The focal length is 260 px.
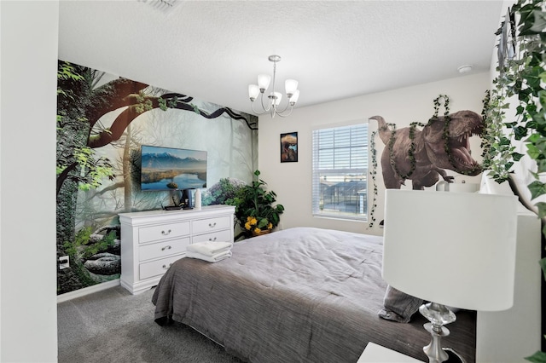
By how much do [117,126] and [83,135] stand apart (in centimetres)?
39

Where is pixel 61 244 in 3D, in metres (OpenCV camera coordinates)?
(-2.25, 0.68, 2.76)

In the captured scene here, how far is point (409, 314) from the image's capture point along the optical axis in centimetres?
122

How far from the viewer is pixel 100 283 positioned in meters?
3.05

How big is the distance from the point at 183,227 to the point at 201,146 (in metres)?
1.36

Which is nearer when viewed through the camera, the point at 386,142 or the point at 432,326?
the point at 432,326

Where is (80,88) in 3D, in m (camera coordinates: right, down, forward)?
(-2.15, -1.04, 2.89)

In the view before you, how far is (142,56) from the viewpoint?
2666 mm

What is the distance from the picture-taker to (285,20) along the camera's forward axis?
2043mm

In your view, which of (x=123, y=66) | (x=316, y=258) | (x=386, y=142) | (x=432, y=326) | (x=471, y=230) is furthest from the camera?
(x=386, y=142)

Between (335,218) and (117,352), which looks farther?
(335,218)

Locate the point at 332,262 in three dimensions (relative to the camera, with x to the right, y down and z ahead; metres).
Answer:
(0.48, 0.65, 2.09)

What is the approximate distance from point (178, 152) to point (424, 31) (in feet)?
10.4

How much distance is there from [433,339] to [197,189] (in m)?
3.38

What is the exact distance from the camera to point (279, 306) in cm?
149

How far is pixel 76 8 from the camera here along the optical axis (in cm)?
192

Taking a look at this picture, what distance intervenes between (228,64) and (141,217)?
1983 millimetres

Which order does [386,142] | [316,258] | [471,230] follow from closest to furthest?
[471,230]
[316,258]
[386,142]

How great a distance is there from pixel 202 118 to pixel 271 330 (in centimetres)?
344

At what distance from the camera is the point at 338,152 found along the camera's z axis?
4.20 meters

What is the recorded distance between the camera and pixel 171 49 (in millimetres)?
2529

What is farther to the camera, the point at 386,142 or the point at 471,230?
the point at 386,142

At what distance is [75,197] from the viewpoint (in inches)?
113
